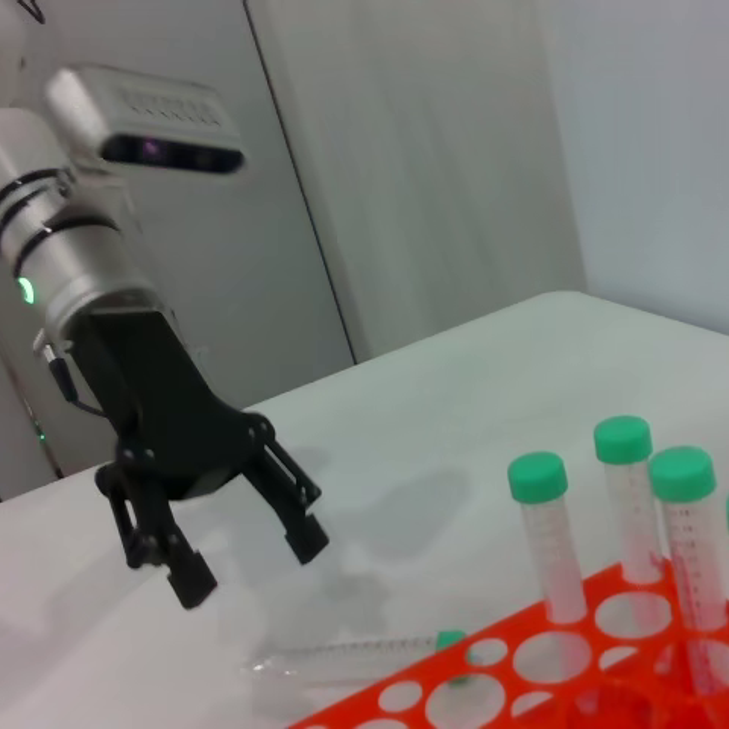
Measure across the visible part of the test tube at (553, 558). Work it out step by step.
Actual size ≈ 7.0 cm
Edges: (532, 452), (566, 622)
Size in pixels = √((566 - 532)² + (622 - 452)²) = 173 px
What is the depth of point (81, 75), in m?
0.41
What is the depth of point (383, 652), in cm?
46.9
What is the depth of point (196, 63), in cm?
219.3
